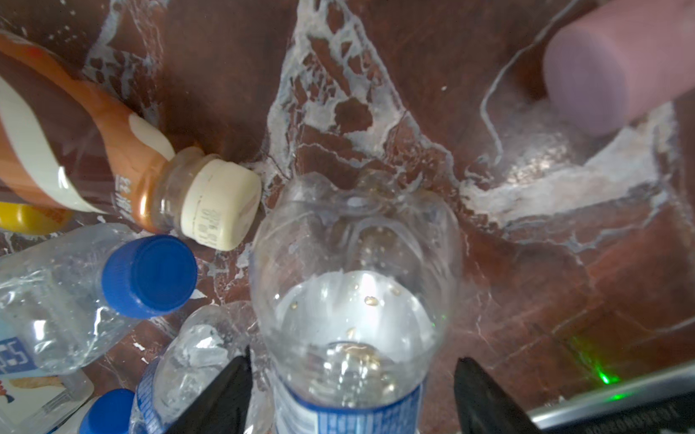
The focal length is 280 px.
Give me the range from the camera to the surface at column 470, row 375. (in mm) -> 83 mm
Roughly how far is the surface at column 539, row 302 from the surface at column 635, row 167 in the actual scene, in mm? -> 56 mm
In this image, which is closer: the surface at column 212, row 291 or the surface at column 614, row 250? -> the surface at column 614, row 250
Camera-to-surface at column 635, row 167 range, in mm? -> 91 mm
